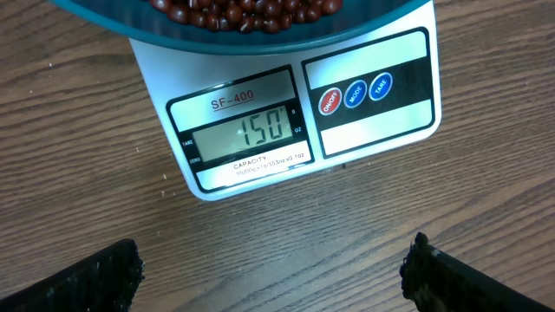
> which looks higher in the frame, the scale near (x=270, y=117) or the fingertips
the scale near (x=270, y=117)
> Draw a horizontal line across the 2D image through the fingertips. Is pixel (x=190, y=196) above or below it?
above
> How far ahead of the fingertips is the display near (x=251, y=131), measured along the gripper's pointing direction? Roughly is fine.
about 75 mm
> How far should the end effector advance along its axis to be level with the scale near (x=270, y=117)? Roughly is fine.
about 77 mm
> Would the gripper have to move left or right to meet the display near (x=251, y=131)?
left
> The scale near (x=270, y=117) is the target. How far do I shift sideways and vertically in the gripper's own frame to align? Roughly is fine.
4 mm to the left / 24 mm up
